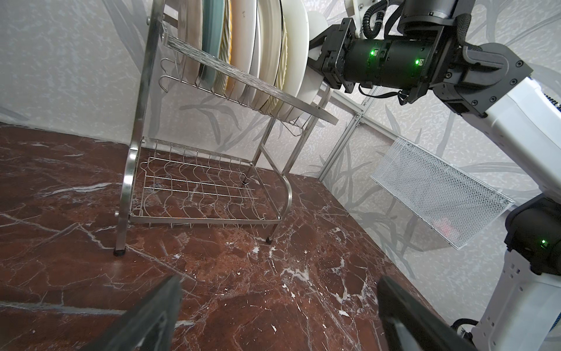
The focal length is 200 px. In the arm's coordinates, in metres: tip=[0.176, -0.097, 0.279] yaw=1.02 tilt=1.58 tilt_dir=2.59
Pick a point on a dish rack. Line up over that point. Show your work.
Dish rack: at (131, 170)
Where the gripper would land: below the picture
Offset right in the picture ≈ -0.175 m
Offset up in the picture ≈ 0.205 m
Picture right, in the arm's axes = (cos(yaw), sin(yaw)) = (cos(1.02), sin(1.02)) = (0.523, 0.852)
Picture up, in the arm's axes = (-sin(yaw), cos(yaw)) = (-0.852, 0.523)
Move = offset right · picture right + offset up · picture up = -0.175 · (0.523, 0.852) + 0.205 · (-0.852, 0.523) = (-0.266, -0.042) m
Goal = tip + move = (0.176, -0.097) + (-0.266, -0.042) = (-0.090, -0.139) m
Distance to move = √((-0.266)² + (-0.042)²) = 0.269 m
Lined up already (within 0.02 m)? 0.269 ≥ 0.02, so no
